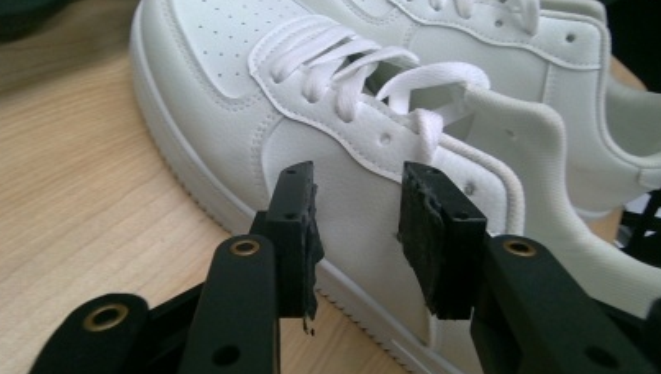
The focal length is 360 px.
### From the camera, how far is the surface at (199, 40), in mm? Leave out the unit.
149

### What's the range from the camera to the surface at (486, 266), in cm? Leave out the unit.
7.2

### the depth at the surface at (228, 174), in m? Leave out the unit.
0.147

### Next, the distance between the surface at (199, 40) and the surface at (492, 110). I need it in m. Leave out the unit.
0.122

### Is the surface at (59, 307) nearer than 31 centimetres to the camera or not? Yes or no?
yes

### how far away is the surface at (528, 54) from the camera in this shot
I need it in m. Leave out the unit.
0.184

